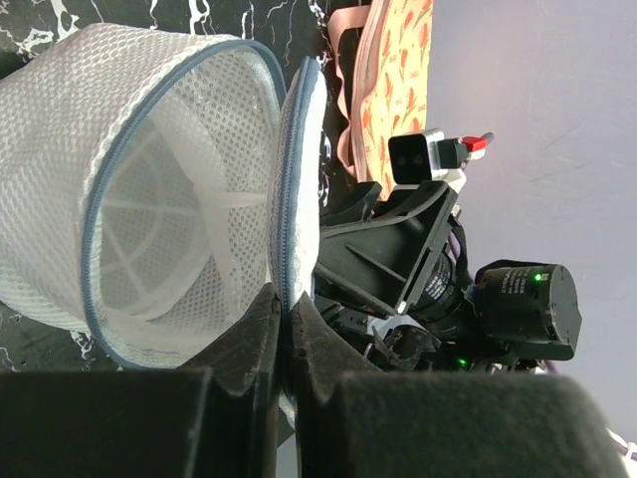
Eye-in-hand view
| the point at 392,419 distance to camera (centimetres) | 3.2 |
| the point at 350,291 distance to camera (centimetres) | 26.0 |
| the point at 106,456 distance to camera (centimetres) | 2.9 |
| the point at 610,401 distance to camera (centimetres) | 65.0 |
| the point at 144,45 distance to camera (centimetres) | 17.2 |
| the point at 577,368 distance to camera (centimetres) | 65.9 |
